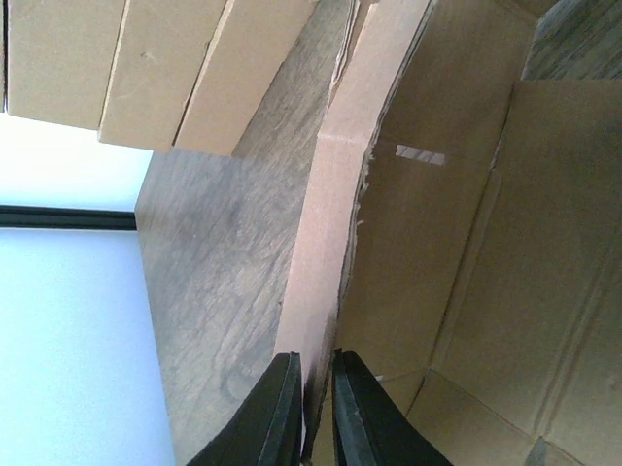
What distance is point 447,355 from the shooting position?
0.644 feet

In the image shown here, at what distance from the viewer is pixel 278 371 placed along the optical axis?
0.080m

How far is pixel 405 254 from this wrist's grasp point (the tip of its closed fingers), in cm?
8.3

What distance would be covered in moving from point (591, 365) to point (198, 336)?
1.355ft

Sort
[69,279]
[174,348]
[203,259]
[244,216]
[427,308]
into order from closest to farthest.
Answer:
[427,308] < [244,216] < [203,259] < [174,348] < [69,279]

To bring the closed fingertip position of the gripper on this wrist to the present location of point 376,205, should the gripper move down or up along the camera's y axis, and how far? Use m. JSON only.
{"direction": "up", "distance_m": 0.047}

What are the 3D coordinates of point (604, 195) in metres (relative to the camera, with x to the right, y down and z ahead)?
(0.111, -0.016, 0.144)

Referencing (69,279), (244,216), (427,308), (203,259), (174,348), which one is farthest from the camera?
(69,279)

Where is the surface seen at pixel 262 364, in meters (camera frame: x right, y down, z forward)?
(-0.047, 0.116, 0.344)

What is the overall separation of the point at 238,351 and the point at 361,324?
0.255 metres

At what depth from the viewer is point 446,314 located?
19.5cm

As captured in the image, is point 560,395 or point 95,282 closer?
point 560,395

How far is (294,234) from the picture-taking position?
0.309m

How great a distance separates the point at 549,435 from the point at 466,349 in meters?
0.047

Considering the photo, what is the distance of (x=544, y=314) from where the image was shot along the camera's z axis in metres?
0.161

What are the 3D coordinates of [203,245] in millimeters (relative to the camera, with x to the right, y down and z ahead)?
(-134, 11, 458)

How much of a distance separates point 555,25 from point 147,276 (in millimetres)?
662

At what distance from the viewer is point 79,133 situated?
599 millimetres

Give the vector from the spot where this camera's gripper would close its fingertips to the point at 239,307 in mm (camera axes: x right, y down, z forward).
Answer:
(-76, 37, 288)

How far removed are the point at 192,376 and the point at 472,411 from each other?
38.6 cm

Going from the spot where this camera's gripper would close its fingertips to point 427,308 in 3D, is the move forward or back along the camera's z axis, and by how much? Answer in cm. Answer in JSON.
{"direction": "forward", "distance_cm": 8.9}

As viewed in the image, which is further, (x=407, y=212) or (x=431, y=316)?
(x=431, y=316)

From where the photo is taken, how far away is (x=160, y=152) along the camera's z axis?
2.011 feet

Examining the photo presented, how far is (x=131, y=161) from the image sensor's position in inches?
26.61

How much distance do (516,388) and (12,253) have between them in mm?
769

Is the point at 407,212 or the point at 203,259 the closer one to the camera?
the point at 407,212

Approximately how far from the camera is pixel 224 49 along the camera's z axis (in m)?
0.299
